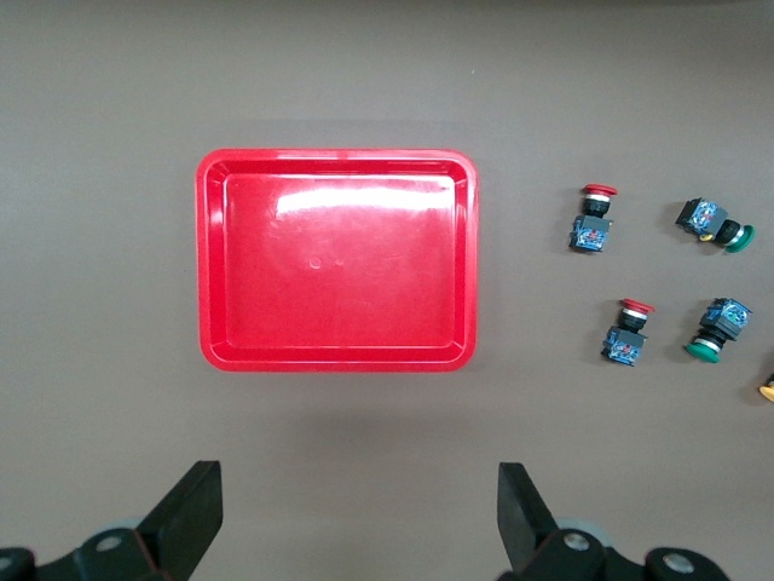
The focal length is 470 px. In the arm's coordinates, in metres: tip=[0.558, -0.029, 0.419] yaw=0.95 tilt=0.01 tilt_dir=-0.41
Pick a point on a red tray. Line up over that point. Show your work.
Red tray: pixel (336, 259)
Spot straight below the gripper: (382, 311)
Gap right in the picture ~ -0.054 m
Gap up in the picture ~ 0.066 m
Picture right, in the arm's axes = (cos(yaw), sin(yaw)) = (cos(0.95), sin(0.95)) = (0.582, 0.813)
Picture up, in the arm's axes = (-sin(yaw), cos(yaw)) = (-0.813, 0.582)
Move = gap right * picture right + gap up * picture up = -0.054 * (0.582, 0.813) + 0.066 * (-0.813, 0.582) = (-0.085, -0.005) m
Target = tip + move = (0.558, -0.029) + (-0.085, -0.005) = (0.473, -0.034) m
Distance to move = sqrt((-0.085)**2 + (-0.005)**2) = 0.085 m
Lined up already (within 0.02 m)? 0.085 >= 0.02, so no
